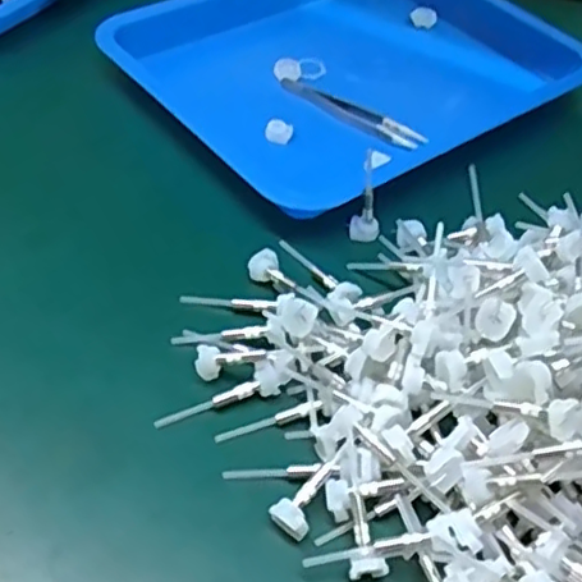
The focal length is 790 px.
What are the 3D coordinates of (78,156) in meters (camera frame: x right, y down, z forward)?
(-0.144, -0.091, 0.538)

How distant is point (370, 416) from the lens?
1.250 ft

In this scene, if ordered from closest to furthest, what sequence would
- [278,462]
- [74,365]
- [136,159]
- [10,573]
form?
1. [10,573]
2. [278,462]
3. [74,365]
4. [136,159]

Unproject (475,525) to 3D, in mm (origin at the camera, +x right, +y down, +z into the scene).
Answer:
(82, 104, 349)

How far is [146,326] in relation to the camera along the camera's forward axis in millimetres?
452

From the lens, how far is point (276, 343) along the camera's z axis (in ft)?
1.38

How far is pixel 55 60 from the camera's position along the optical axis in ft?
2.02

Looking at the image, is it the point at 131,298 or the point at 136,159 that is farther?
the point at 136,159

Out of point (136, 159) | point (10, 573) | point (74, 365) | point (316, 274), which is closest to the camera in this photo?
point (10, 573)

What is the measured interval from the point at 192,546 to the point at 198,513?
1.6 cm

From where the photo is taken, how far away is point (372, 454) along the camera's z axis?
14.63 inches

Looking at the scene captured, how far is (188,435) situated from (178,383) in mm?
32

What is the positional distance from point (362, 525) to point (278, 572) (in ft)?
0.15

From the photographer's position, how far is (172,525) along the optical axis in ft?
1.20

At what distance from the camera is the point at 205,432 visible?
15.68 inches

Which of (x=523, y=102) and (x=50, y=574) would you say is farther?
(x=523, y=102)

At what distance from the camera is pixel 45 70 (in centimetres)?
60.5

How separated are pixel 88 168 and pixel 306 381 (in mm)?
227

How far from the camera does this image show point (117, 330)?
0.45 metres

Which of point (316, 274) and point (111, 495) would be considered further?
point (316, 274)

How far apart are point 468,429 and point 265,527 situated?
0.10m

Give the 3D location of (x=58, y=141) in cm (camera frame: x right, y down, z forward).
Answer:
(-16.2, -10.4, 54.9)

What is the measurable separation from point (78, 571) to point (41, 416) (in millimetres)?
89
